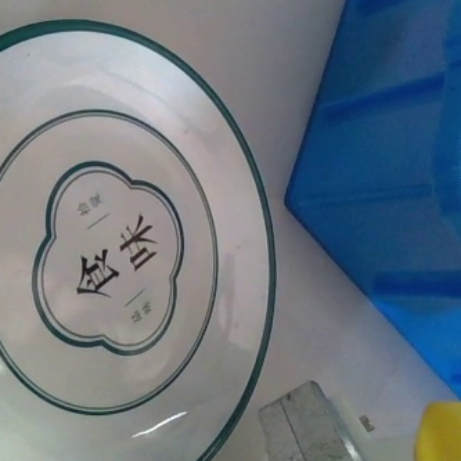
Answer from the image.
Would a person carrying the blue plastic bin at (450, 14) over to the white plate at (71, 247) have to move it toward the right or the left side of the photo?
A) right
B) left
B
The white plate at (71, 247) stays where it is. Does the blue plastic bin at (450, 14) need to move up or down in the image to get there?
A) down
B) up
A
